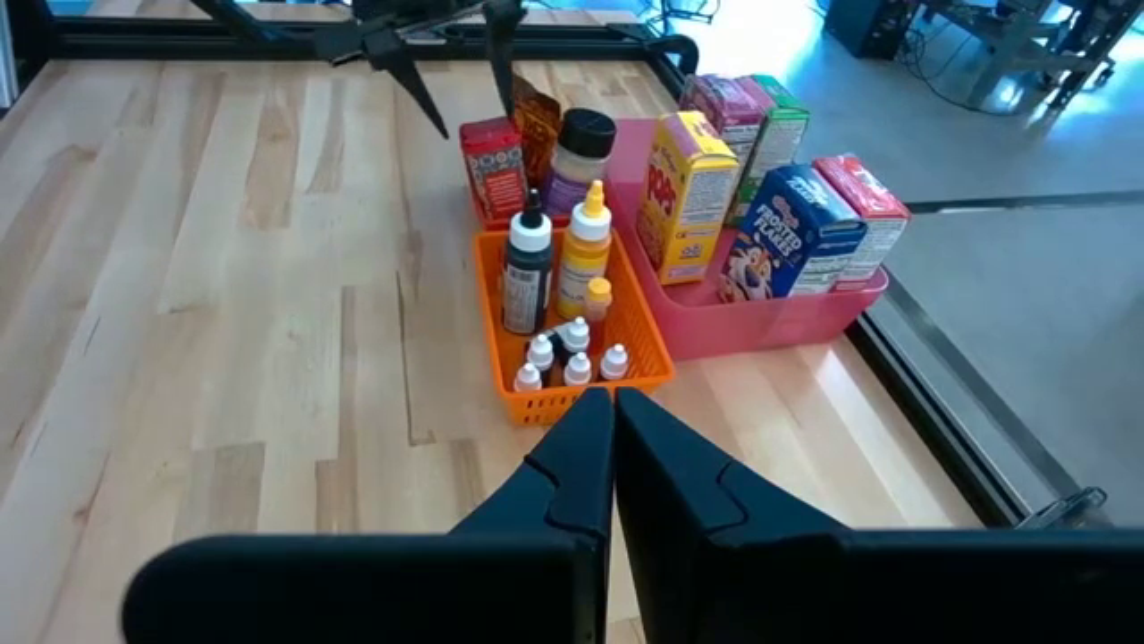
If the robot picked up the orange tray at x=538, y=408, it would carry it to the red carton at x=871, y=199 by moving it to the right in the frame.
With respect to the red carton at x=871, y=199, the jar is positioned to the left in the frame.
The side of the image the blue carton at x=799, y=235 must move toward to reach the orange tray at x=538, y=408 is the left.
